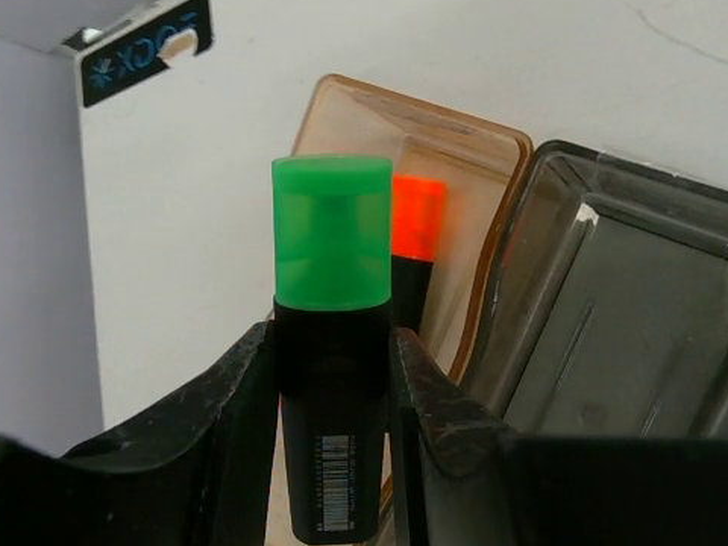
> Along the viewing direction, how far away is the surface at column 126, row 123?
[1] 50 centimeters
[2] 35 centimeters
[2] 35 centimeters
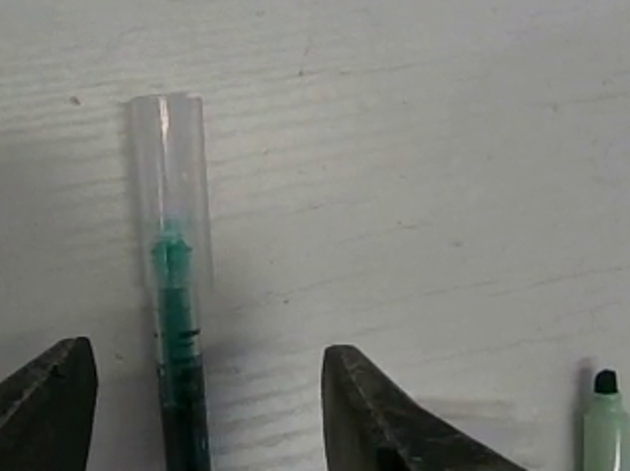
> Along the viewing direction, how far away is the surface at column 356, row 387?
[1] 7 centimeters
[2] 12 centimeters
[2] 12 centimeters
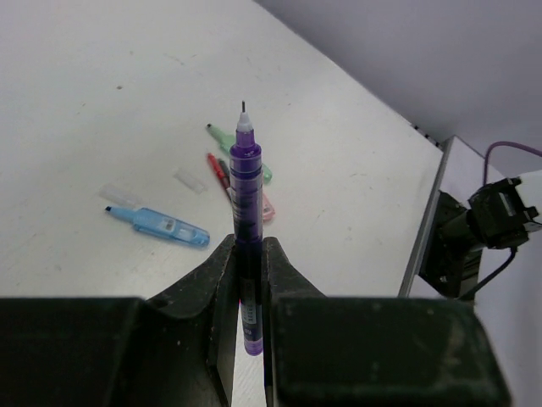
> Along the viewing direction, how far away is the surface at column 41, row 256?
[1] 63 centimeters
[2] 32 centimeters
[2] 32 centimeters
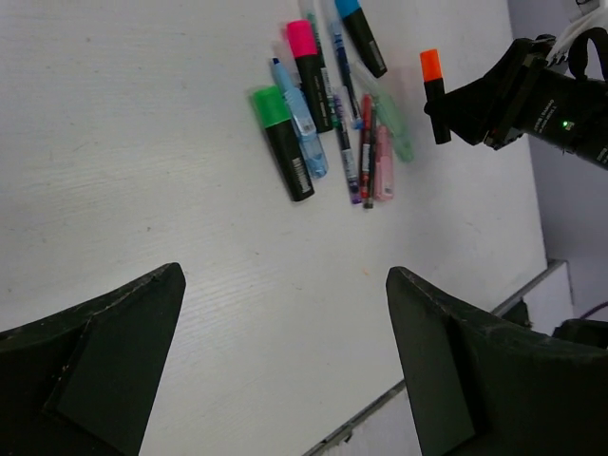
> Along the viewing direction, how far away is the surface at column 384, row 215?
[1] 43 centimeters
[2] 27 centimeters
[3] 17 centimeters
[1] 43 centimeters
